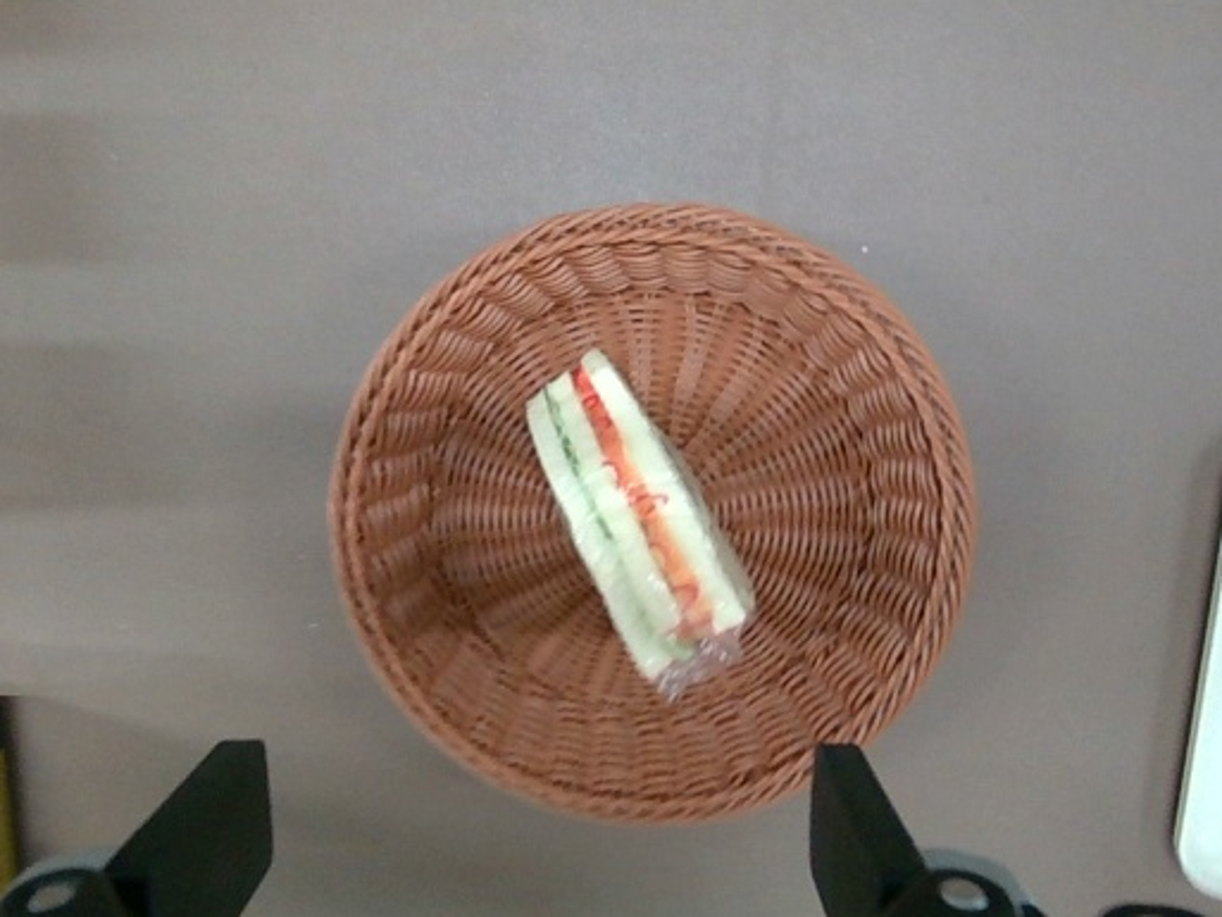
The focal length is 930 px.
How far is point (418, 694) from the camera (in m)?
0.441
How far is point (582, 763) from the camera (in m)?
0.463
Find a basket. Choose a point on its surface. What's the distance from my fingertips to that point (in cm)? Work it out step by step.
Where the fingertips would meet: pixel (547, 756), depth: about 16.3 cm
Basket: pixel (796, 394), depth: about 44.6 cm
Forward = object depth - fingertip depth = 44.6 - 16.3 = 28.3 cm
Right of the fingertips: about 9.9 cm
Down from the fingertips: about -8.4 cm
Total distance = sqrt(forward^2 + right^2 + down^2) = sqrt(28.3^2 + 9.9^2 + (-8.4)^2) = 31.1 cm
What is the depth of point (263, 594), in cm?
49.0
